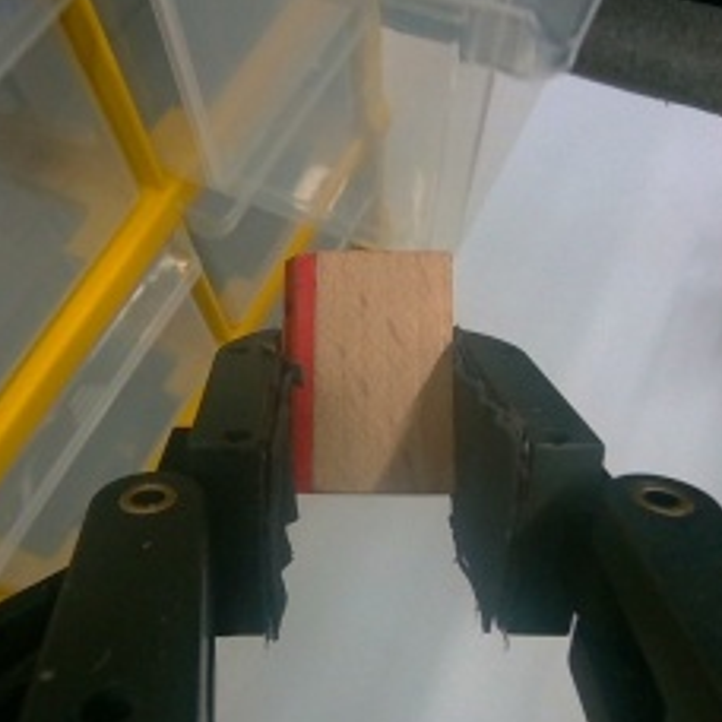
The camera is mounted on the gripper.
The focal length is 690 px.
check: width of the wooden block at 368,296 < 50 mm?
yes
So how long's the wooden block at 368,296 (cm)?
3.2 cm
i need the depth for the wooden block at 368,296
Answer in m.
0.088 m
